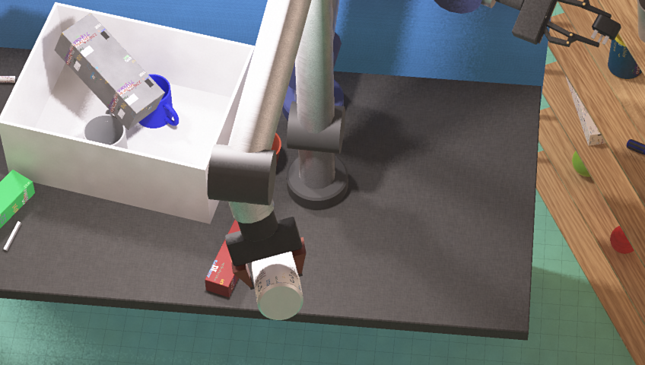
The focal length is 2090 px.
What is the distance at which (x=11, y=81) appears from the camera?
4.083m

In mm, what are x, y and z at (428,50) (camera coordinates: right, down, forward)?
(215, -267, 4225)

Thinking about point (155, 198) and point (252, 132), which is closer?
point (252, 132)

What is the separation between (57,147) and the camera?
382.8cm

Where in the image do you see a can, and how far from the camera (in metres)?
(278, 287), 3.315 metres

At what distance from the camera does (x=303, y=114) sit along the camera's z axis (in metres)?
3.714

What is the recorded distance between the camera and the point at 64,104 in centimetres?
405.3

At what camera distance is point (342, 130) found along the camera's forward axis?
149.54 inches

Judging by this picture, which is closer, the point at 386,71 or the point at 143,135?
the point at 143,135

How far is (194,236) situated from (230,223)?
0.237 ft

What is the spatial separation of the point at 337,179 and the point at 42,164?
0.551 metres

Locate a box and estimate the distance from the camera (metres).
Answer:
[109,71], 3.846 metres

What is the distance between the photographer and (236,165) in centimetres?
321.7

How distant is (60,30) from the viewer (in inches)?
159.00

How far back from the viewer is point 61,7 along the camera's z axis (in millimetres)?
3987

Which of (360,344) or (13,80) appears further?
(360,344)

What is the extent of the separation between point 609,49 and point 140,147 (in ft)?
3.380

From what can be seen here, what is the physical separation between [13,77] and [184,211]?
0.481 metres

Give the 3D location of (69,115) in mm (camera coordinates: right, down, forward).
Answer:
(-489, -129, 4037)
